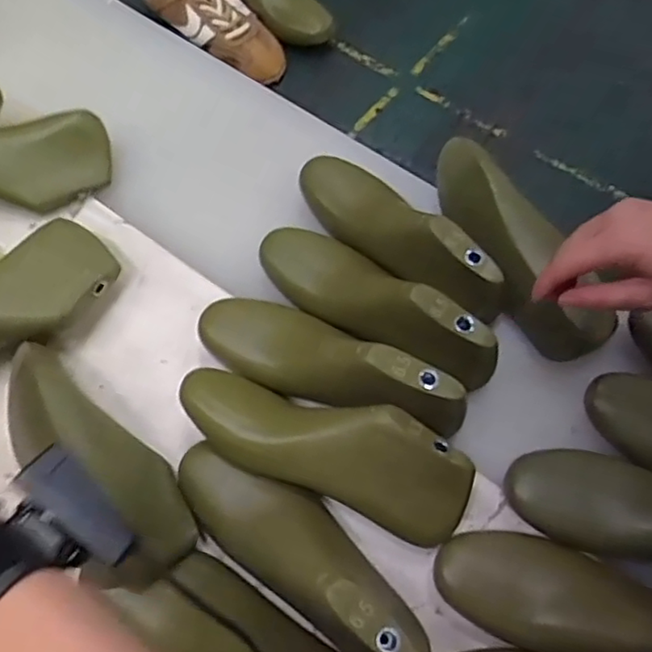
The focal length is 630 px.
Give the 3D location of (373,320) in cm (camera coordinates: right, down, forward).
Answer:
(4.0, -0.4, 53.2)

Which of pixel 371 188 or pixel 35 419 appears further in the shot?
pixel 371 188

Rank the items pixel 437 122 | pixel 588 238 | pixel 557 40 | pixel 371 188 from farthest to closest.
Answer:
pixel 557 40
pixel 437 122
pixel 371 188
pixel 588 238

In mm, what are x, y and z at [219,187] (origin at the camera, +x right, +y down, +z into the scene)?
(-117, -152, 698)

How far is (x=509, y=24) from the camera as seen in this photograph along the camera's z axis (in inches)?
34.70

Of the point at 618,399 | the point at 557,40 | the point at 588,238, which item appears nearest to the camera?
the point at 588,238

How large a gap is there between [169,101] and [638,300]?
1.883ft

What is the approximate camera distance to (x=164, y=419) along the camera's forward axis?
564 millimetres

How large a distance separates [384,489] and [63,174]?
1.429 feet

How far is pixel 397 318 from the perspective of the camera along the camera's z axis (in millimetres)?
516

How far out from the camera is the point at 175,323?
1.945 ft

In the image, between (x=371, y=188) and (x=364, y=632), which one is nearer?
(x=364, y=632)

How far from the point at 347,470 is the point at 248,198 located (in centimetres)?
35.1

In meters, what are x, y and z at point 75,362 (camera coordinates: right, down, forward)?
(-0.228, 0.033, 0.577)

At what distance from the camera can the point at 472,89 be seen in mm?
809

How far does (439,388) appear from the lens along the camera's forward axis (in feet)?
1.587

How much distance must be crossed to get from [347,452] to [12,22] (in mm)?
696

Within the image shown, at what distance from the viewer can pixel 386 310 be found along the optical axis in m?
0.519

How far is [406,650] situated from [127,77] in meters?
0.693

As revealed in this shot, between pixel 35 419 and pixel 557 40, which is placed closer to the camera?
pixel 35 419

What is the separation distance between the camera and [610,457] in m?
0.523

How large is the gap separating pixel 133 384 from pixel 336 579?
262mm

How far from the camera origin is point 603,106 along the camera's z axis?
0.816 m
